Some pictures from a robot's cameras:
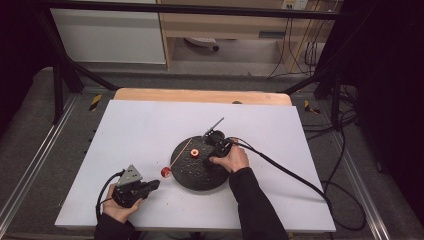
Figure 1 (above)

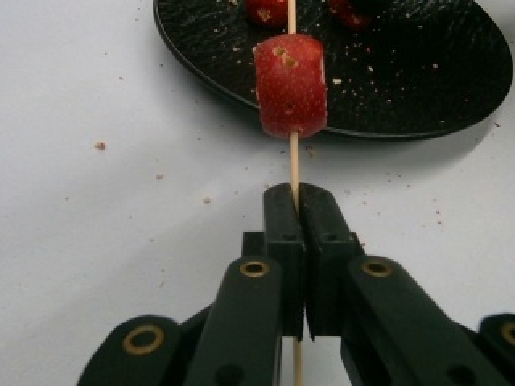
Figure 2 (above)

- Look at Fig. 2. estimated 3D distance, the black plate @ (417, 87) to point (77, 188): 18cm.
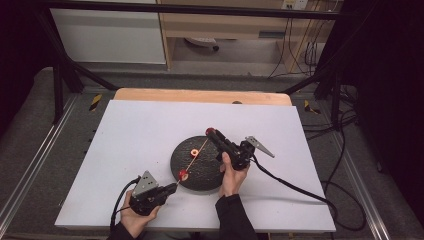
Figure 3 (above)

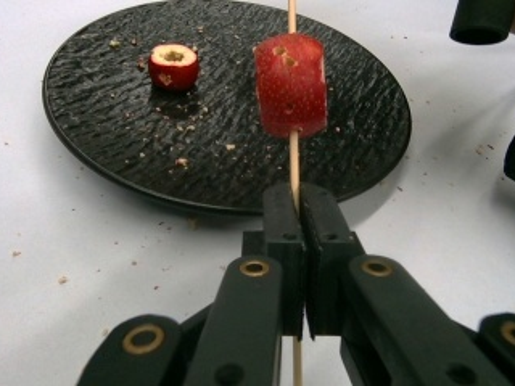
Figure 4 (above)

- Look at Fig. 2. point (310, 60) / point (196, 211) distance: 8cm.
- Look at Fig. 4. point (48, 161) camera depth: 17cm.
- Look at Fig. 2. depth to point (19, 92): 17cm.
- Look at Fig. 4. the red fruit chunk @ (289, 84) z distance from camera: 8cm.
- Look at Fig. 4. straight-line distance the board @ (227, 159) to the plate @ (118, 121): 6cm.
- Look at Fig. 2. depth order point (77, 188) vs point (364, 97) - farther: Point (364, 97).
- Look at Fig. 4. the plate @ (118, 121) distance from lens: 18cm.
